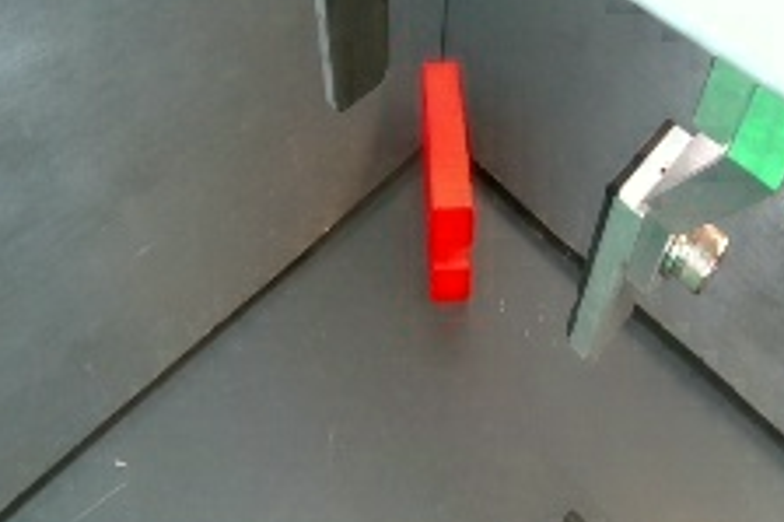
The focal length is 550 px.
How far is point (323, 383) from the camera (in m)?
0.32
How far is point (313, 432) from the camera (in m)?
0.31
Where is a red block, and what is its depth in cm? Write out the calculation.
Pixel: (446, 131)
Endpoints: (425, 183), (470, 180)
Size in pixels = √((470 − 425)² + (183 − 180)²) = 45 px
True size ≈ 2.5 cm
Depth = focal length × true size ÷ size in pixels = 550 × 2.5 ÷ 45 = 30.6 cm
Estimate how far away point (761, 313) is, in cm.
30.3
